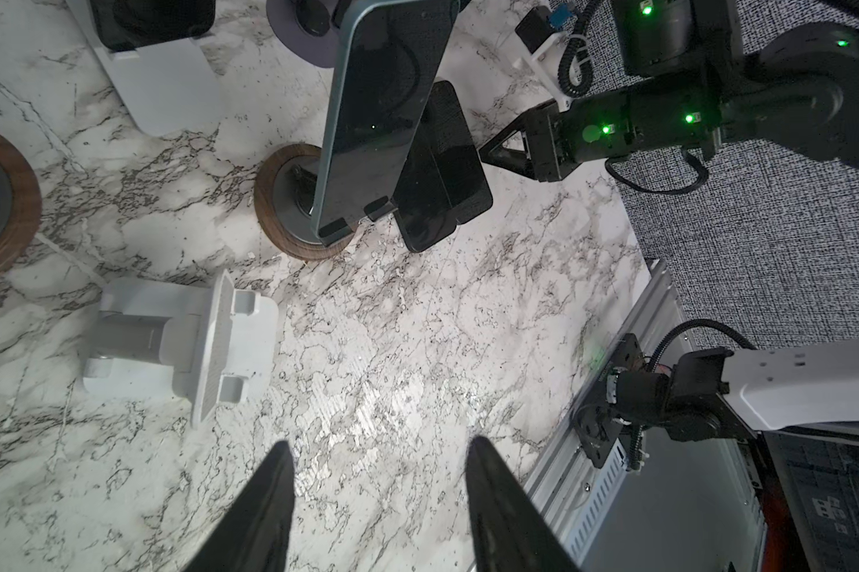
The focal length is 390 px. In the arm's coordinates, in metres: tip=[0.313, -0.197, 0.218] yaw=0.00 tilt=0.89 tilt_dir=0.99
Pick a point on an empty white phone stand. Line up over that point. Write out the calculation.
Empty white phone stand: at (179, 346)
Going straight down, the gripper lands at: (200, 386)
Offset right in the picture ≈ -0.029 m
Offset up in the picture ≈ 0.025 m
Picture right, in the arm's axes = (cos(yaw), sin(yaw)) = (cos(0.00), sin(0.00)) = (1.000, 0.000)
Picture up, in the arm's axes = (-sin(yaw), cos(yaw)) = (0.000, 1.000)
Move = offset right × picture right + offset up × picture up = -0.029 × (1.000, 0.000) + 0.025 × (0.000, 1.000) = (-0.029, 0.025) m
Target = tip + move = (0.313, -0.197) + (-0.029, 0.025) = (0.284, -0.172) m
Distance to move = √((-0.029)² + 0.025²) = 0.038 m
Lined up to begin with (within 0.02 m)? 0.038 ≥ 0.02, so no
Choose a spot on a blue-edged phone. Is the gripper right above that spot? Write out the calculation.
Blue-edged phone: at (379, 112)
Going straight down, the gripper lands at: (200, 386)
Offset right in the picture ≈ 0.050 m
Offset up in the picture ≈ 0.140 m
Picture right, in the arm's axes = (cos(yaw), sin(yaw)) = (cos(0.00), sin(0.00)) = (1.000, 0.000)
Picture up, in the arm's axes = (-sin(yaw), cos(yaw)) = (0.000, 1.000)
Move = offset right × picture right + offset up × picture up = 0.050 × (1.000, 0.000) + 0.140 × (0.000, 1.000) = (0.050, 0.140) m
Target = tip + move = (0.313, -0.197) + (0.050, 0.140) = (0.363, -0.057) m
Distance to move = √(0.050² + 0.140²) = 0.149 m
Lined up (within 0.02 m)? 0.149 ≥ 0.02, so no
